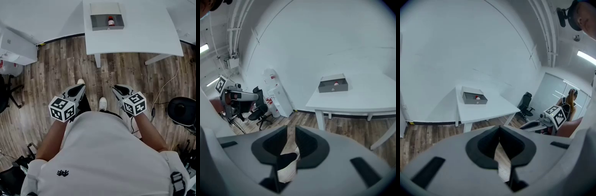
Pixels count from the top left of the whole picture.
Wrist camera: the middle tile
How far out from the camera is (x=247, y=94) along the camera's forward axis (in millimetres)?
139

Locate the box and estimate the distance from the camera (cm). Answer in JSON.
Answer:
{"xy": [333, 88], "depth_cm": 39.6}

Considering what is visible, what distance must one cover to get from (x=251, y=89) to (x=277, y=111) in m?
2.506

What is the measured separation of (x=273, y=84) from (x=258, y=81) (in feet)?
3.415

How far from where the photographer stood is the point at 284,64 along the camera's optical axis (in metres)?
0.908

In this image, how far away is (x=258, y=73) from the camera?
143.2 centimetres

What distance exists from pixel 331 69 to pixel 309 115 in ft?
3.073

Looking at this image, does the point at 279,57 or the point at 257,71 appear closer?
the point at 279,57

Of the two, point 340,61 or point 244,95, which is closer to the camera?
point 244,95

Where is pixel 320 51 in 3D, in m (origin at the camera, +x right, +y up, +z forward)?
(0.288, 0.569, 0.578)

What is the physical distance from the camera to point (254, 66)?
1362mm

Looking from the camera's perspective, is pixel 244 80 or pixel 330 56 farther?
pixel 244 80

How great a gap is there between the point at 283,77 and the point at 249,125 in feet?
6.520

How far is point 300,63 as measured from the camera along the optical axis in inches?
31.11

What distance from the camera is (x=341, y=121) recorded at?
84.5cm

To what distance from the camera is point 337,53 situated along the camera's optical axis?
1.622 feet

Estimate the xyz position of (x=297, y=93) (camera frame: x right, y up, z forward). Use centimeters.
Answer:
(-0.3, 10.1, 112.8)

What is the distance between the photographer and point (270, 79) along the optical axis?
1.044m
